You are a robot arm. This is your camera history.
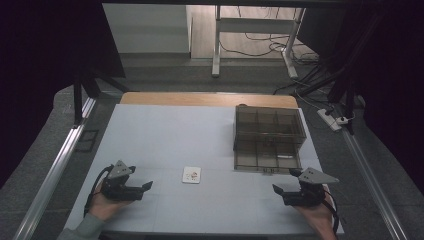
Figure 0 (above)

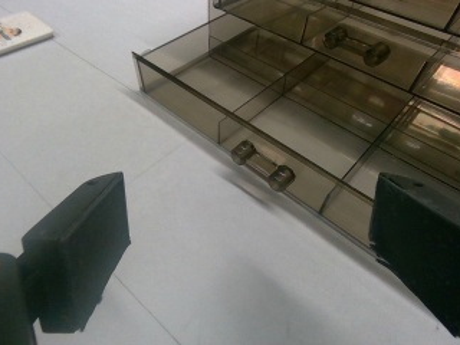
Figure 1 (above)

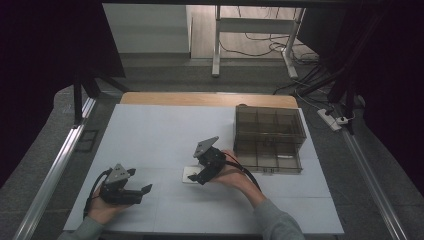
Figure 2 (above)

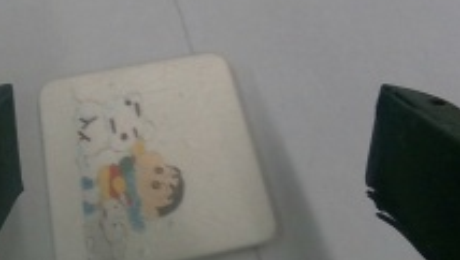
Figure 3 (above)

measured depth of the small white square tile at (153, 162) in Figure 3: 127 millimeters
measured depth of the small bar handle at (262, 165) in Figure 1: 164 millimeters
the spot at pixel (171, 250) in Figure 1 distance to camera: 149 millimeters
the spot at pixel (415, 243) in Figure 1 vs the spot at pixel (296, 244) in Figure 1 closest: the spot at pixel (415, 243) in Figure 1
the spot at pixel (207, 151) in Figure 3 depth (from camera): 130 millimeters
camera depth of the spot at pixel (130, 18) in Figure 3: 148 millimeters
